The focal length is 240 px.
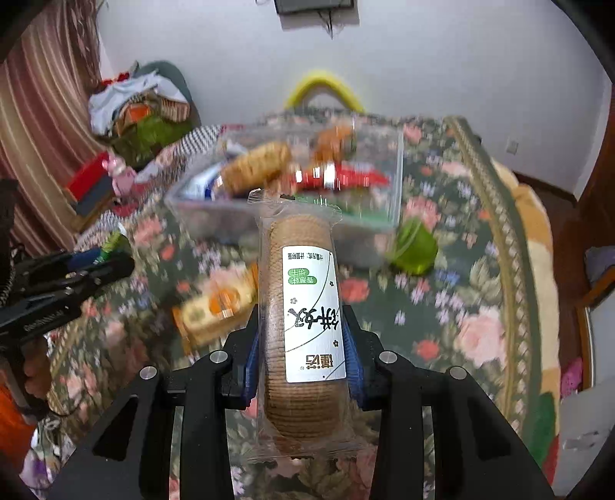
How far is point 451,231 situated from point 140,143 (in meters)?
1.641

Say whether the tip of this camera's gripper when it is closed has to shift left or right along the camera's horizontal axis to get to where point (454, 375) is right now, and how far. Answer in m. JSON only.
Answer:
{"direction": "right", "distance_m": 0.051}

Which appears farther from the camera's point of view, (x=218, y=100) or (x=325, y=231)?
(x=218, y=100)

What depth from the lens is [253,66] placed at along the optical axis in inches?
42.03

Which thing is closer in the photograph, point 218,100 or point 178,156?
point 178,156

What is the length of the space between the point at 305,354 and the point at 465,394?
6.1cm

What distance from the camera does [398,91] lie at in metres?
1.009

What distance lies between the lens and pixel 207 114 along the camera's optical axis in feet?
4.552

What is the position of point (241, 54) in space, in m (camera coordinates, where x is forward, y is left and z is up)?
(1.003, 0.349, 1.190)

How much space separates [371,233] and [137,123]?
1557mm

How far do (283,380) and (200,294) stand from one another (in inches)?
7.49

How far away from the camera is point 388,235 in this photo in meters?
0.177

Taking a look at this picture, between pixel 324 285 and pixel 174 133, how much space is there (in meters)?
1.683

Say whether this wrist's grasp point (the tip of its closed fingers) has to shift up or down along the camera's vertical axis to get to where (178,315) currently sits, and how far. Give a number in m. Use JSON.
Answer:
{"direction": "down", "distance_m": 0.021}

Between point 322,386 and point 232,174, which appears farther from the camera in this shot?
point 232,174

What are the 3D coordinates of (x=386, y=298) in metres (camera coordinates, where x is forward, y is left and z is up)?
(0.204, -0.078, -0.039)

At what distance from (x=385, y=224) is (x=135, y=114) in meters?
1.578

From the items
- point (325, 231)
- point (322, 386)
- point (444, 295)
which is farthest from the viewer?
point (444, 295)

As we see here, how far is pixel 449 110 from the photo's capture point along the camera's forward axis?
98.1cm

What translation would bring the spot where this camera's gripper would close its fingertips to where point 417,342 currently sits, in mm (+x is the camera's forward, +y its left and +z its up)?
(43, -96, -36)

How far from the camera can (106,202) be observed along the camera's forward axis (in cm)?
81.4

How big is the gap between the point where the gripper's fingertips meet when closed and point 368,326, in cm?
8.7

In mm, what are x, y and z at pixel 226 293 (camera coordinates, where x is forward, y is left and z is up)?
(206, 67, -35)

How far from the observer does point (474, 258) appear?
20.2 cm

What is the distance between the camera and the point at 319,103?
120.0 cm

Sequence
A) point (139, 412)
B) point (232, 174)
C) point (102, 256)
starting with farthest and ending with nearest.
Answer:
point (232, 174)
point (102, 256)
point (139, 412)

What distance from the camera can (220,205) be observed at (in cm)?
21.9
